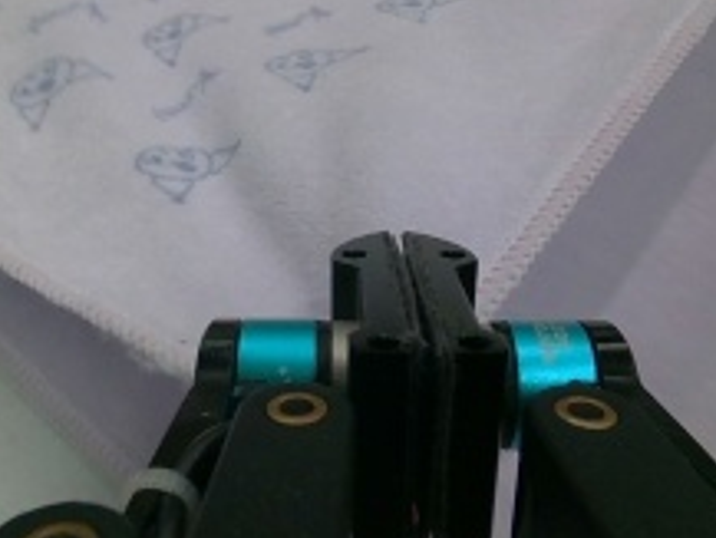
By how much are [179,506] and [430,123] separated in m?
0.155

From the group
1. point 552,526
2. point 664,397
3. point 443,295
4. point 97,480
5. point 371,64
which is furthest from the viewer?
point 371,64

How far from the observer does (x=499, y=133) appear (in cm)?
19.5

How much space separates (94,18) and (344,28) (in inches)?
3.29

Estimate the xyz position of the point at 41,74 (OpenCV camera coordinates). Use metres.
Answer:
(-0.098, -0.060, 0.215)

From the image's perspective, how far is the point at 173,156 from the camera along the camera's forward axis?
19.7cm

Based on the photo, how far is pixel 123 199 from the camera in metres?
0.187

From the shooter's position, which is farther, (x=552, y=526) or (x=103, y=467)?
(x=103, y=467)

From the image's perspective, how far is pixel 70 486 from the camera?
165mm

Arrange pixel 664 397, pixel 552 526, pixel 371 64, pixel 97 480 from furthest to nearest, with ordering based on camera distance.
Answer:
pixel 371 64 → pixel 664 397 → pixel 97 480 → pixel 552 526

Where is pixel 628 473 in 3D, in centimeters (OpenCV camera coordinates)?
(2.4, 1.8, 6.5)

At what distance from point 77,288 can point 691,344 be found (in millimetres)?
163

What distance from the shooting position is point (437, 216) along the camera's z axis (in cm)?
18.0

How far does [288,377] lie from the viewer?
8.6 centimetres

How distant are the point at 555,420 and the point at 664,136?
0.203m

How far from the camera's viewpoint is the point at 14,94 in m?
0.209

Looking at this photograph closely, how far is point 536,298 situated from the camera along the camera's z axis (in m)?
0.205

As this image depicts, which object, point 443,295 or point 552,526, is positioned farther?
point 443,295

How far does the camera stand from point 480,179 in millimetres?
186

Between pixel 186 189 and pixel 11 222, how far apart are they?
4.5 centimetres

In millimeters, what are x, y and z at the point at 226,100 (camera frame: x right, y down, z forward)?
(-39, -50, 211)

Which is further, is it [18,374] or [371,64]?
[371,64]

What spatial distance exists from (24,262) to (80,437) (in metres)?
0.044
